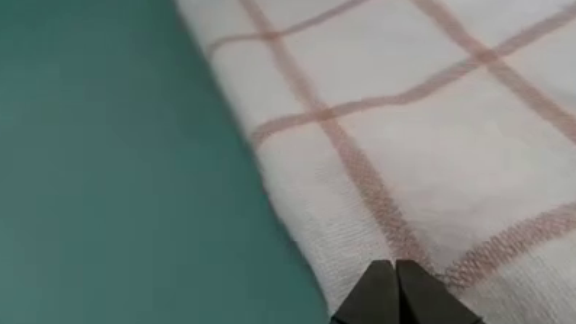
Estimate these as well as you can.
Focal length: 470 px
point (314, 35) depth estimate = 17.9 cm
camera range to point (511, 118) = 13.3 cm
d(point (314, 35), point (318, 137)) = 5.2 cm
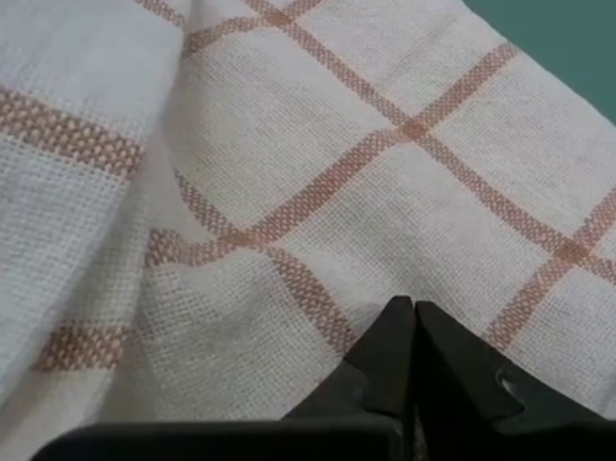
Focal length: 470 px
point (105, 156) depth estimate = 9.4 cm
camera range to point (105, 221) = 9.2 cm
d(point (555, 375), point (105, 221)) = 9.7 cm
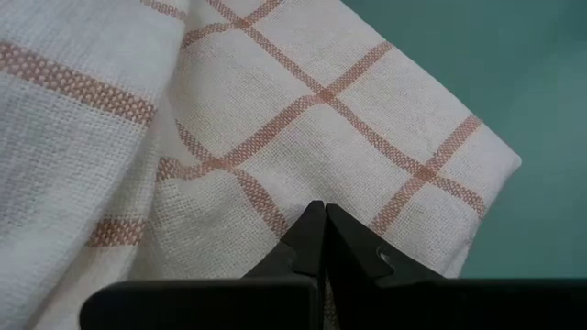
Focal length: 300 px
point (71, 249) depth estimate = 7.7 cm
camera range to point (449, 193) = 11.1 cm
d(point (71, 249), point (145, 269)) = 2.5 cm
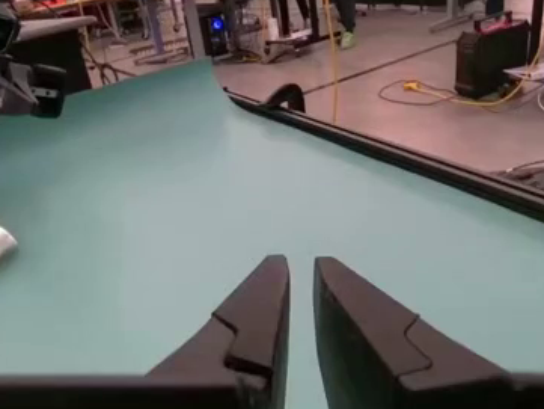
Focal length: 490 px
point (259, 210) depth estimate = 50.4 cm
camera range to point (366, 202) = 48.9 cm
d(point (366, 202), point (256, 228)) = 11.2 cm
